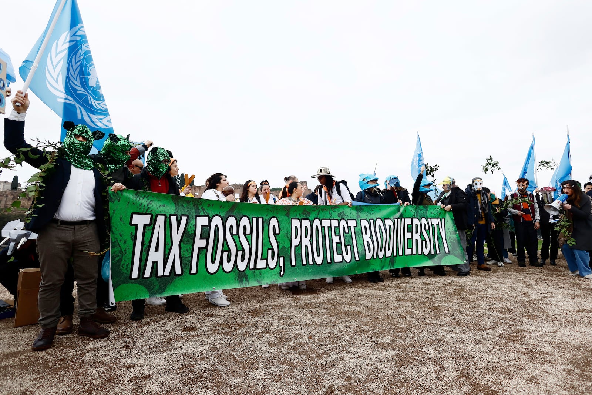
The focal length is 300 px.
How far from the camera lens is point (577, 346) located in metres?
2.65

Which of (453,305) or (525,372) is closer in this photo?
(525,372)

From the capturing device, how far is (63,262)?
290 centimetres

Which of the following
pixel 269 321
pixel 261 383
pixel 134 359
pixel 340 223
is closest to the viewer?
pixel 261 383

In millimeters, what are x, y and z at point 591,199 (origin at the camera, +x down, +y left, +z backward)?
(38, -6100, -6215)

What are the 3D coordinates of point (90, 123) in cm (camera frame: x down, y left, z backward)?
(-115, 321, -471)

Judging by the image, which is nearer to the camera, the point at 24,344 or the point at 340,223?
the point at 24,344

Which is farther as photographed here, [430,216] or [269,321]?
[430,216]

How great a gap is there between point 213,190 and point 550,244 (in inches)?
347

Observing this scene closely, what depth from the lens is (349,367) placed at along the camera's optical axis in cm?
230

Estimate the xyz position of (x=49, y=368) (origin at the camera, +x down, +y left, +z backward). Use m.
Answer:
(1.33, 1.91, -2.34)

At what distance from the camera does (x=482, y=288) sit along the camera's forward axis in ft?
16.4

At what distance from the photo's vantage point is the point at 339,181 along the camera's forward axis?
6.13 metres

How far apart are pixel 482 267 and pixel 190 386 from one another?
6.94 m

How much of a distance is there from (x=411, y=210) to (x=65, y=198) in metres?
5.71

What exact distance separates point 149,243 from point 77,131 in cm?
138

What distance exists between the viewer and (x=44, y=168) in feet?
9.09

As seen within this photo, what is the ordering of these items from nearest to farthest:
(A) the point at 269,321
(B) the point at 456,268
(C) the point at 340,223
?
(A) the point at 269,321 → (C) the point at 340,223 → (B) the point at 456,268

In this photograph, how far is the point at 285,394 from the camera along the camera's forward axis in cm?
196

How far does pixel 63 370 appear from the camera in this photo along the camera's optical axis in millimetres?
2305

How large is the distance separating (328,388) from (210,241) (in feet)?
8.11

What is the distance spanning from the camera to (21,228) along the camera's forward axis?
3.89 m

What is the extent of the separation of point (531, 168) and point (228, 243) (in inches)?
468
